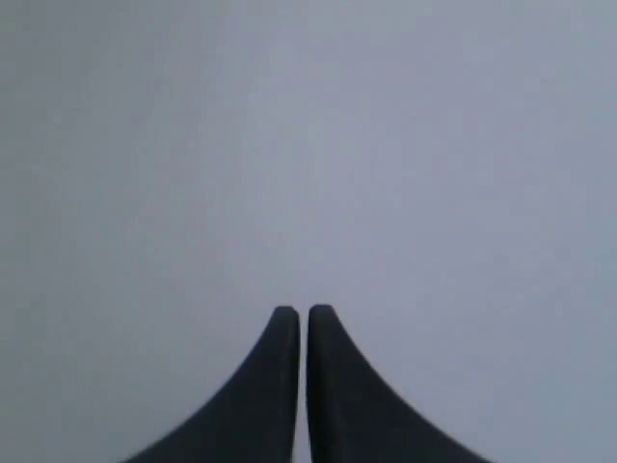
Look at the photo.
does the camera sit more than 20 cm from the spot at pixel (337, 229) Yes.
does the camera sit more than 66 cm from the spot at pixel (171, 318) No.
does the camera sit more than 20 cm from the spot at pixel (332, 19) Yes.
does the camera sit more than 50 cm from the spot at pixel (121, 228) No.
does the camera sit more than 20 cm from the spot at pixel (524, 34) Yes.
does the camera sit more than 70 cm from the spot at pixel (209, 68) No.
